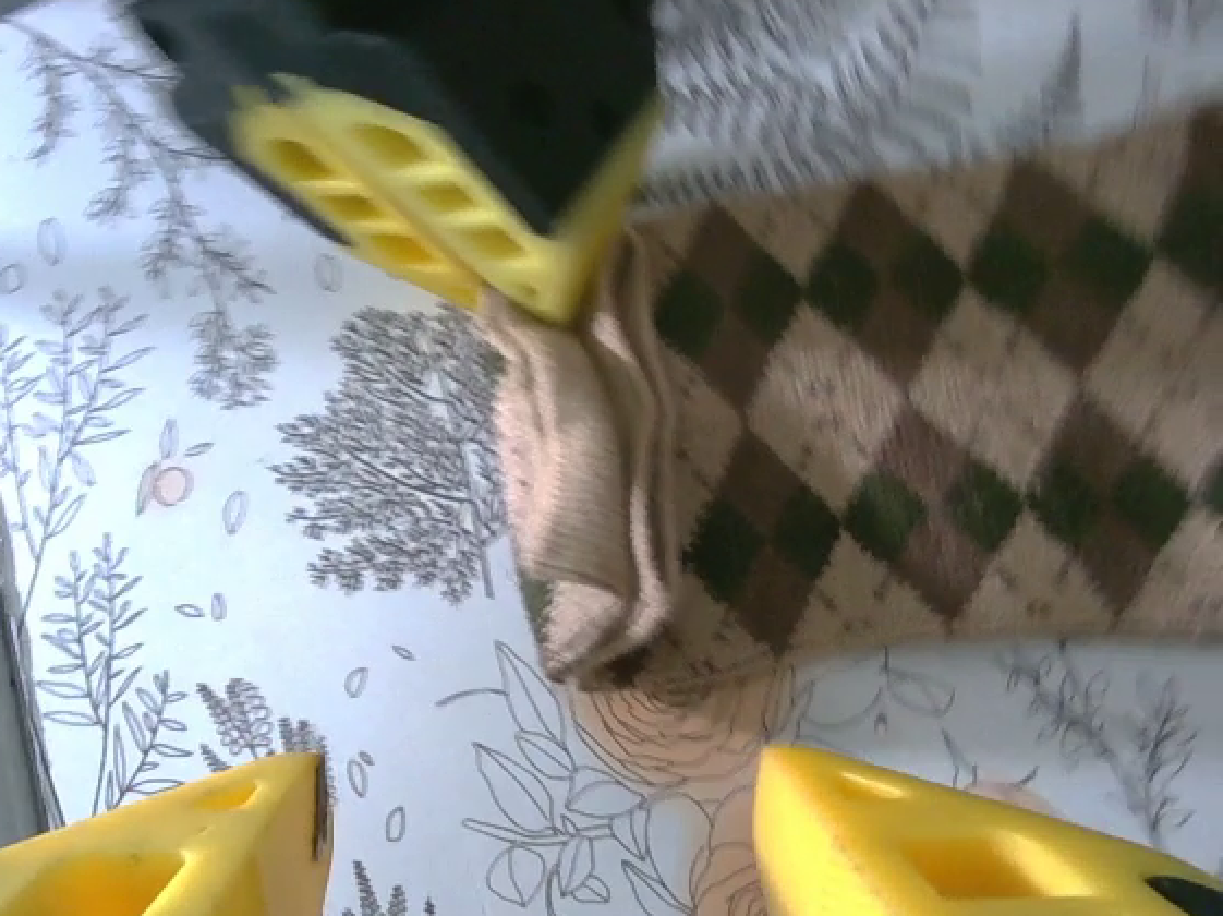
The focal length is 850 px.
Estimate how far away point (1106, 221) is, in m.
0.144
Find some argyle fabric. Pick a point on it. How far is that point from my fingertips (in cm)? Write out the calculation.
Where the fingertips would meet: at (542, 792), depth ~ 9.3 cm
Argyle fabric: at (949, 380), depth ~ 14.2 cm
Ahead = object depth - fingertip depth = 14.2 - 9.3 = 4.9 cm
Right of the fingertips ~ 6.9 cm
Down from the fingertips ~ -5.0 cm
Distance = sqrt(ahead**2 + right**2 + down**2) = sqrt(4.9**2 + 6.9**2 + (-5.0)**2) = 9.8 cm
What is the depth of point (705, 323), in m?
0.151
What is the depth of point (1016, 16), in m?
0.171
